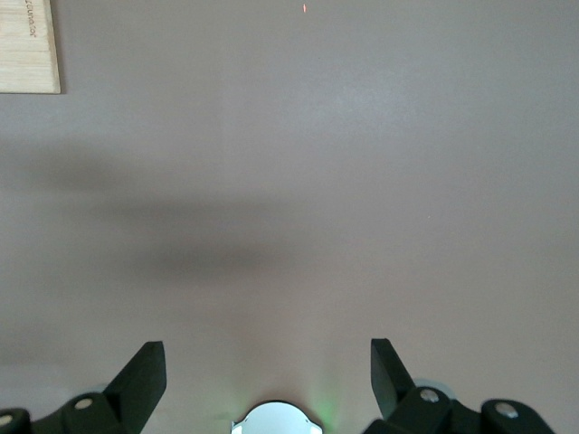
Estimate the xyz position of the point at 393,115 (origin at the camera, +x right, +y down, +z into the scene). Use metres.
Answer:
(0.172, -0.176, 0.594)

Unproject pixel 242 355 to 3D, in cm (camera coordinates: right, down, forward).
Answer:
(-9.9, 27.3, 69.3)

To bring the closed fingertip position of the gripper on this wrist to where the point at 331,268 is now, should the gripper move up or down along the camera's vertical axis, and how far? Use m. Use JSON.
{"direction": "down", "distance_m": 0.034}

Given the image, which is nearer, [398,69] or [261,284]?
[398,69]

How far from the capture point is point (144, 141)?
611 millimetres

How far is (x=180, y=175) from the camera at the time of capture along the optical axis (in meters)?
0.62

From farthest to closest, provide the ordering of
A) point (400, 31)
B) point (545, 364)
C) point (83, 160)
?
1. point (545, 364)
2. point (83, 160)
3. point (400, 31)

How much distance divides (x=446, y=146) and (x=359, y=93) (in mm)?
177

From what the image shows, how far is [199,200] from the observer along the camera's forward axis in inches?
24.80

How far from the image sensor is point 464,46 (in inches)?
22.38

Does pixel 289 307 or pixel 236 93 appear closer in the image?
pixel 236 93

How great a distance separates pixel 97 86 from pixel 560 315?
0.94 metres

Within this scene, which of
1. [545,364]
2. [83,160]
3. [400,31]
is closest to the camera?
[400,31]

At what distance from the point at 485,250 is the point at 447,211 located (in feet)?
0.35

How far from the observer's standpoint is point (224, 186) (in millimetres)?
624

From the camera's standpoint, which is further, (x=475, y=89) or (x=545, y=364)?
(x=545, y=364)

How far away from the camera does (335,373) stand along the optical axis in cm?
69.8

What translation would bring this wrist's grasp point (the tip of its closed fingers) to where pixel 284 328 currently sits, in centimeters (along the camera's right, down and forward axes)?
(-0.3, 15.4, 51.6)

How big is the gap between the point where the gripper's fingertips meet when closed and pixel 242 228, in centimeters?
48.4

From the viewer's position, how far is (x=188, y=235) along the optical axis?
0.64m

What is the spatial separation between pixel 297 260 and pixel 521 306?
1.434 ft

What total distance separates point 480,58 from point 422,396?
627mm

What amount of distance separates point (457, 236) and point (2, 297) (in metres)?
0.87

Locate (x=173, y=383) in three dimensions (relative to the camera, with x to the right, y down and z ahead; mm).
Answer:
(-241, 337, 708)

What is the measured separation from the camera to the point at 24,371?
2.324 ft

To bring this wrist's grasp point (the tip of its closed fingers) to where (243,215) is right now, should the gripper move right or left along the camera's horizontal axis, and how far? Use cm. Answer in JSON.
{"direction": "left", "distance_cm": 7.6}

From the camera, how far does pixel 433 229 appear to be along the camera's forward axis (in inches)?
24.93
